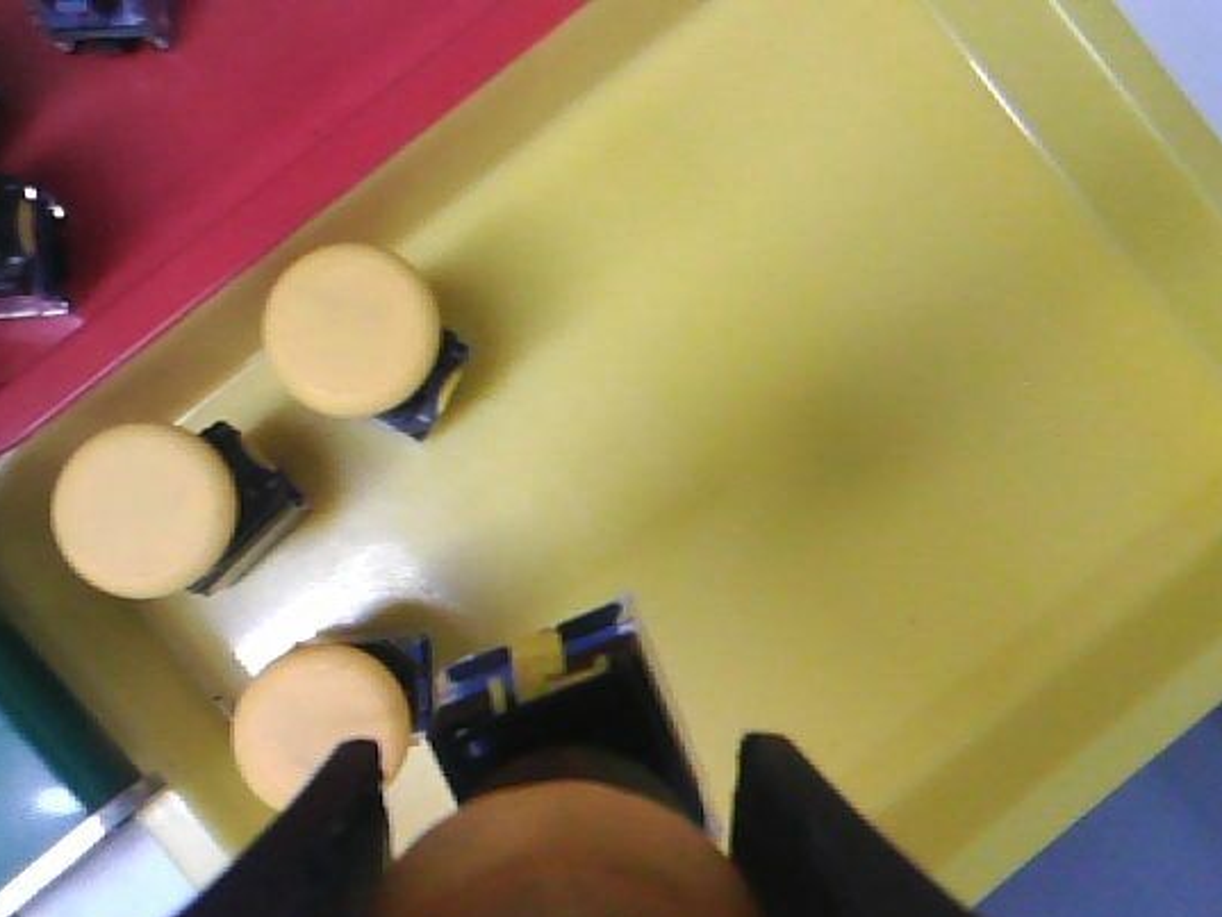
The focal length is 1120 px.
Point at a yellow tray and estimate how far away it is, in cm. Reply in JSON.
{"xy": [874, 317], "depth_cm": 32.2}
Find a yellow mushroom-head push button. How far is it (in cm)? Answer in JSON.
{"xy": [358, 347], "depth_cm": 24.9}
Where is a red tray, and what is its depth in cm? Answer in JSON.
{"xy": [187, 158], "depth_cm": 32.2}
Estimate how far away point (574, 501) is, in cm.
32.2
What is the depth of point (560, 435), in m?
0.322
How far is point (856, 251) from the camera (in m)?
0.322
